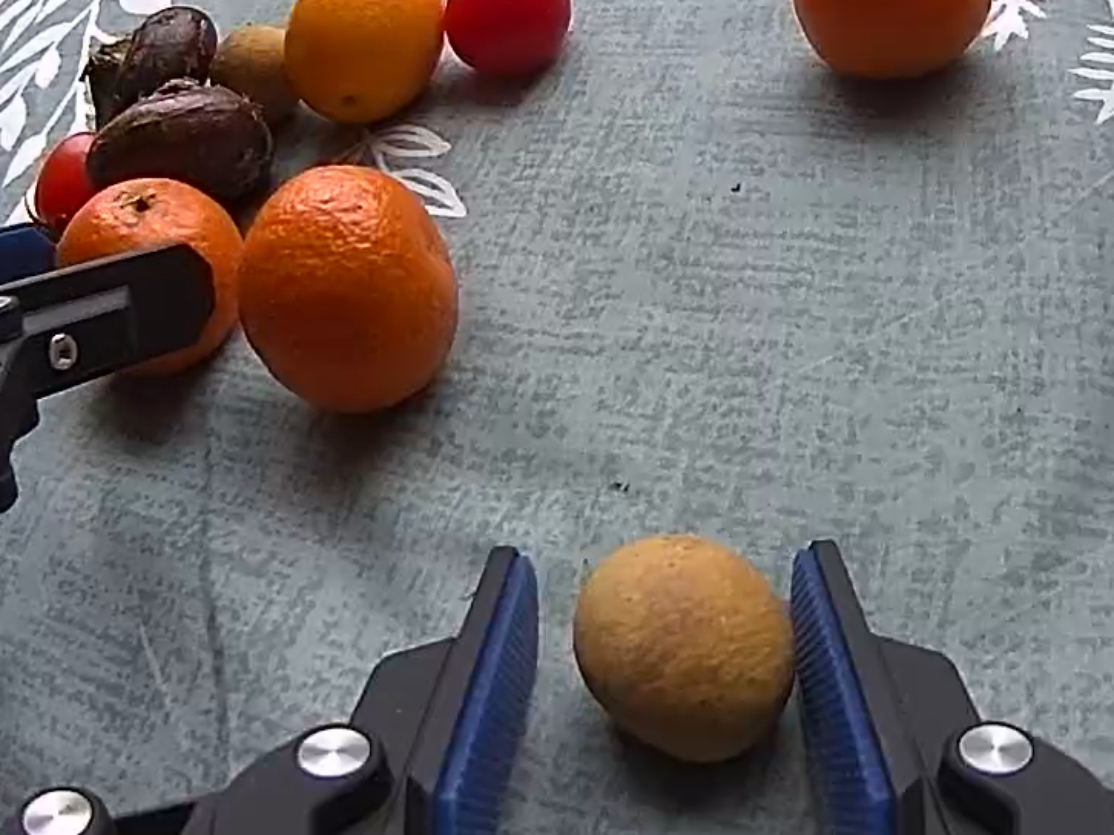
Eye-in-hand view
### Which direction, right or left from the camera's perspective, does the yellowish-tan fruit at pixel (x=675, y=631) travel if someone pushes it directly toward the red tomato at pixel (x=505, y=14)?
Options: right | left
left

### If a scanner moves across this frame left to right, which of the yellowish-tan fruit at pixel (x=675, y=631) or the red tomato at pixel (x=505, y=14) gets scanned earlier?
Options: the yellowish-tan fruit | the red tomato
the red tomato

### For a time-of-flight sensor at the lens, would the yellowish-tan fruit at pixel (x=675, y=631) or the red tomato at pixel (x=505, y=14) return its echo earlier? Answer the yellowish-tan fruit at pixel (x=675, y=631) or the red tomato at pixel (x=505, y=14).
Options: the red tomato | the yellowish-tan fruit
the yellowish-tan fruit

### Towing the yellowish-tan fruit at pixel (x=675, y=631) and the red tomato at pixel (x=505, y=14) away from the lens together, is the red tomato at pixel (x=505, y=14) the trailing one?
Options: no | yes
no

